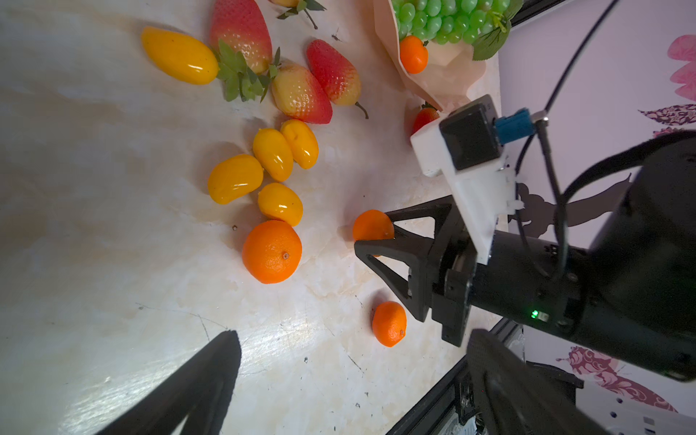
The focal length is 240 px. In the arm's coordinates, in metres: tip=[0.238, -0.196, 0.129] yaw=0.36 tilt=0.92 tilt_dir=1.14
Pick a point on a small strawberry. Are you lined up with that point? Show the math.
Small strawberry: pixel (237, 26)
Spot straight below the gripper: (244, 297)
Offset right in the picture ≈ -0.026 m
Offset up in the picture ≈ 0.167 m
Picture right, in the arm's axes = (cos(yaw), sin(yaw)) = (cos(0.36), sin(0.36)) = (0.936, 0.352)
Picture up, in the arm's axes = (-sin(yaw), cos(yaw)) = (-0.352, 0.936)
Move = offset right × picture right + offset up × picture up = -0.026 × (0.936, 0.352) + 0.167 × (-0.352, 0.936) = (-0.083, 0.147) m
New position = tip + move = (0.238, -0.196) + (-0.083, 0.147) = (0.155, -0.049) m
Distance to move = √((-0.083)² + 0.147²) = 0.169 m
Lined up (within 0.02 m)? 0.169 ≥ 0.02, so no
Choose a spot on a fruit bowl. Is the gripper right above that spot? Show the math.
Fruit bowl: pixel (453, 71)
Spot straight below the gripper: (244, 297)
Offset right in the picture ≈ 0.273 m
Offset up in the picture ≈ 0.274 m
Picture right, in the arm's axes = (cos(yaw), sin(yaw)) = (cos(0.36), sin(0.36)) = (0.936, 0.352)
Picture up, in the arm's axes = (-sin(yaw), cos(yaw)) = (-0.352, 0.936)
Move = offset right × picture right + offset up × picture up = 0.273 × (0.936, 0.352) + 0.274 × (-0.352, 0.936) = (0.159, 0.353) m
New position = tip + move = (0.238, -0.196) + (0.159, 0.353) = (0.397, 0.157) m
Distance to move = √(0.159² + 0.353²) = 0.387 m
Lined up (within 0.02 m)? 0.387 ≥ 0.02, so no
